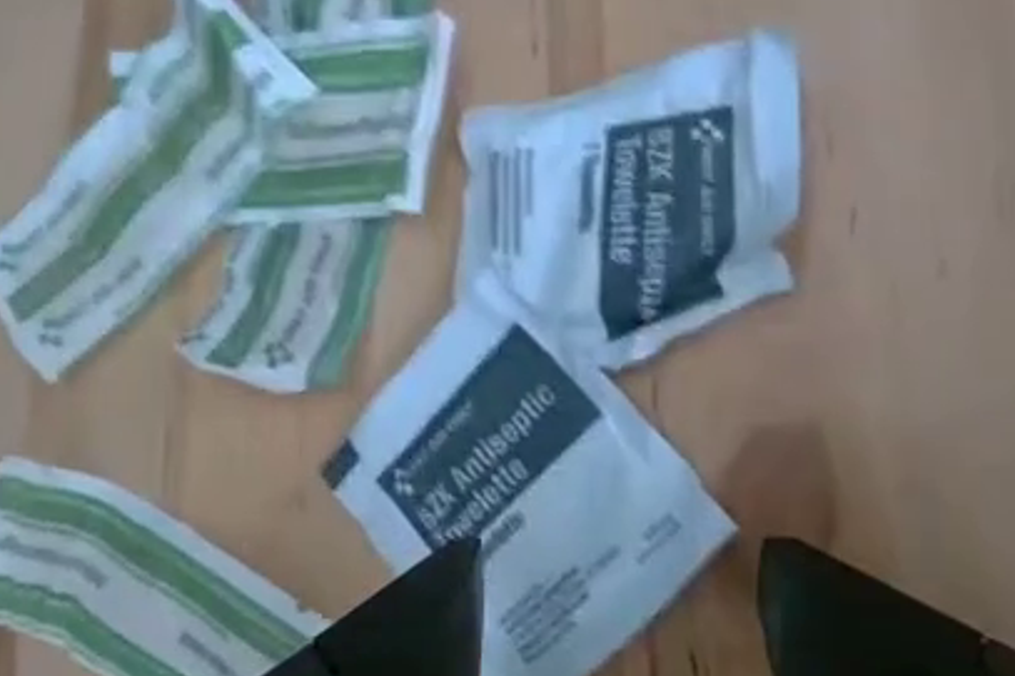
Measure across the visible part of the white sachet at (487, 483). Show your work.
Actual span ~ 5.9 cm
Edge pixels: (392, 380), (631, 638)
Span in pixels = sqrt((631 - 392)**2 + (638 - 380)**2) = 352 px
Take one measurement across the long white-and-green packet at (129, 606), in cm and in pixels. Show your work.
Actual span ~ 3.5 cm
Edge pixels: (100, 674), (169, 516)
Span in pixels = sqrt((169 - 100)**2 + (674 - 516)**2) = 172 px
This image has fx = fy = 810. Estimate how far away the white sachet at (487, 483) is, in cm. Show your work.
Distance from the camera = focal length * actual span / span in pixels = 810 * 5.9 / 352 = 13.6 cm
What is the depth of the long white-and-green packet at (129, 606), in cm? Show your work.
Distance from the camera = focal length * actual span / span in pixels = 810 * 3.5 / 172 = 16.5 cm
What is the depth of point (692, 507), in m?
0.12
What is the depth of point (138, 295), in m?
0.17
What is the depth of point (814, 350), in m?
0.12
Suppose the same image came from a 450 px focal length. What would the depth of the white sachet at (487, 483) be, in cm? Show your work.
Distance from the camera = focal length * actual span / span in pixels = 450 * 5.9 / 352 = 7.5 cm
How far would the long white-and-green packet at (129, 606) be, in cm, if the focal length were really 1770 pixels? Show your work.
Distance from the camera = focal length * actual span / span in pixels = 1770 * 3.5 / 172 = 36.0 cm
